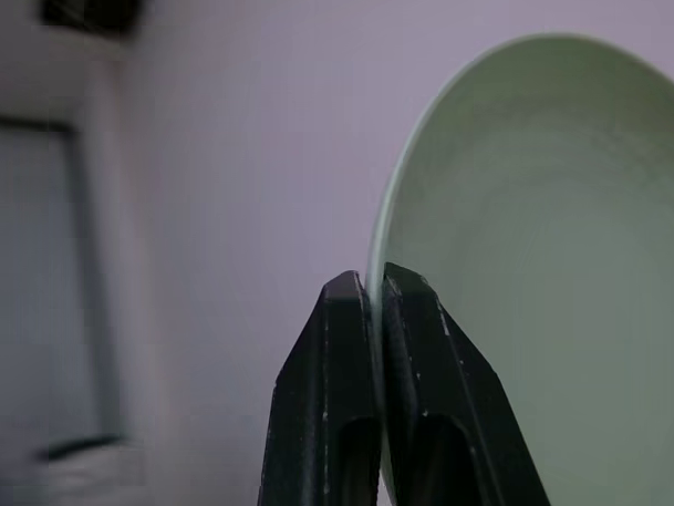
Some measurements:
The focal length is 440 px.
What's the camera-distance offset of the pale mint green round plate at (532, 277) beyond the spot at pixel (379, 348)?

About 2 inches

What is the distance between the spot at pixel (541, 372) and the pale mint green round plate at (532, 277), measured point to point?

About 1 inch

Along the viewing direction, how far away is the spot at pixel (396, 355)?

About 3 inches

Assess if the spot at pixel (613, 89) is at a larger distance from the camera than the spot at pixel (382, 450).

Yes

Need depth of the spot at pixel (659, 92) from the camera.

About 6 inches

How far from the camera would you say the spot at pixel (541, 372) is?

About 5 inches

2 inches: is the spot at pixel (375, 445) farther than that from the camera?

Yes

